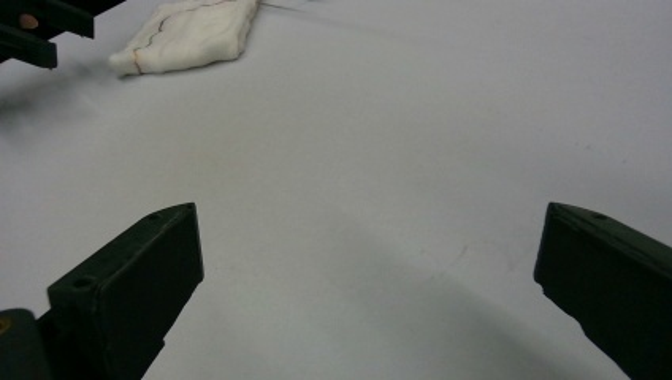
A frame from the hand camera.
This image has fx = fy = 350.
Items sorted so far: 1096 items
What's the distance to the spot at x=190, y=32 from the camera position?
About 331 mm from the camera.
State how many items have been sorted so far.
1096 items
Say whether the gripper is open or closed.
Open
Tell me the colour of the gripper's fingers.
The gripper's fingers are black.
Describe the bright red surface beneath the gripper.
The surface is pale grey-white, not red.
